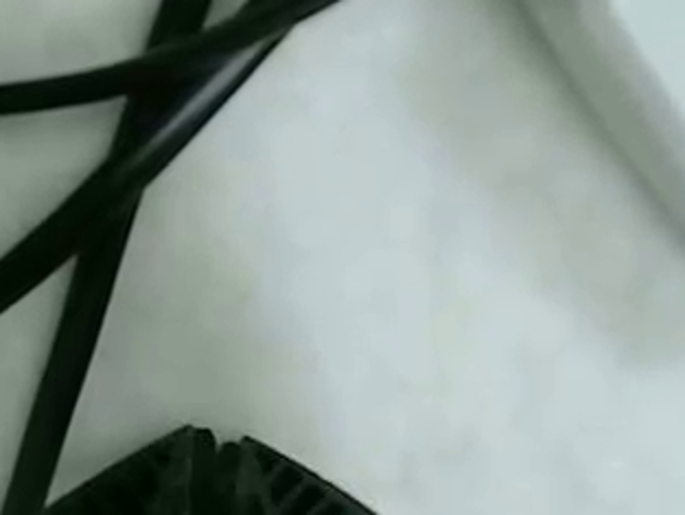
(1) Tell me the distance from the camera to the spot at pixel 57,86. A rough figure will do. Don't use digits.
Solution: Eleven centimetres.
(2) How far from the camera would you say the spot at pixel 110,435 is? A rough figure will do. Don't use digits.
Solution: Thirteen centimetres.
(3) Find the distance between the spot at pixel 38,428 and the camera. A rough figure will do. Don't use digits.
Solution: Twelve centimetres.
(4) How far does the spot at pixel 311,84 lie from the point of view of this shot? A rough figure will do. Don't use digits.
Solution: Twelve centimetres.
